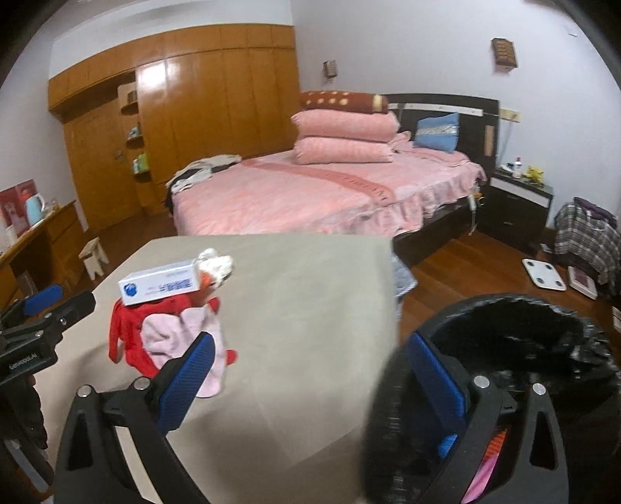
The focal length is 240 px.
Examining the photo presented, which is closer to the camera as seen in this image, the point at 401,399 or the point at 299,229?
the point at 401,399

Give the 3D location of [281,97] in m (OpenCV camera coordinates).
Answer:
(-0.442, -2.494, 2.892)

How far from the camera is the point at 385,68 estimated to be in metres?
1.76

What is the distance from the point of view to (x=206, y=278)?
1.024ft

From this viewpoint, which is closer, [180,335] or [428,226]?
[180,335]

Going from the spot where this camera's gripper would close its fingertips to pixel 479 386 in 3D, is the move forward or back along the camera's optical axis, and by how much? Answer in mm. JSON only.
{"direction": "back", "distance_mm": 71}

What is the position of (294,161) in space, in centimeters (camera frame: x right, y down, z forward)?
(-11.1, -71.3, 153.9)

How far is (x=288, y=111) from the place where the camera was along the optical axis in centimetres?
307.6

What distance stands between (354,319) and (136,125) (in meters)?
3.53

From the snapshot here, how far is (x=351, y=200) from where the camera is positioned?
2.647 feet

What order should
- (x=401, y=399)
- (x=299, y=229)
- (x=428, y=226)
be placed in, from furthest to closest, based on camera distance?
1. (x=428, y=226)
2. (x=299, y=229)
3. (x=401, y=399)

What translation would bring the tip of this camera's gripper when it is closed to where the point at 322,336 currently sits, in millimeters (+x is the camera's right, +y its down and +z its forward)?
(11, 42, 122)

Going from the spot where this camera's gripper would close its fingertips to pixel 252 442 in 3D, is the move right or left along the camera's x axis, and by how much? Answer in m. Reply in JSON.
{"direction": "left", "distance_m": 0.050}

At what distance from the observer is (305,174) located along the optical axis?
1134mm

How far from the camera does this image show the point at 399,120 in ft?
6.29

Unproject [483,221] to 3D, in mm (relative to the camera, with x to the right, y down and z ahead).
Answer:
(1247, -315, 1380)

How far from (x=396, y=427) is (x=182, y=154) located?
10.913 feet

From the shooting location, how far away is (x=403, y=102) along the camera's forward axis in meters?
1.79

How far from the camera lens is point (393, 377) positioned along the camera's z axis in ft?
0.60

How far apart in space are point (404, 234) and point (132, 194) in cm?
361.0

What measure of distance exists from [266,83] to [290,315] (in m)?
3.62

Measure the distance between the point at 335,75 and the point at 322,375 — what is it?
10.826 ft

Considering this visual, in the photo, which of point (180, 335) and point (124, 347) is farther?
point (124, 347)

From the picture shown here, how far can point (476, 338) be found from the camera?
0.24 m

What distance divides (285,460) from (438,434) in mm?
148

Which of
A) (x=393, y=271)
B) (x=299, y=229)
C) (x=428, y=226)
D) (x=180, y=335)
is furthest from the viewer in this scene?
(x=428, y=226)

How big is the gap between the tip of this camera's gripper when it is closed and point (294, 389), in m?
0.11
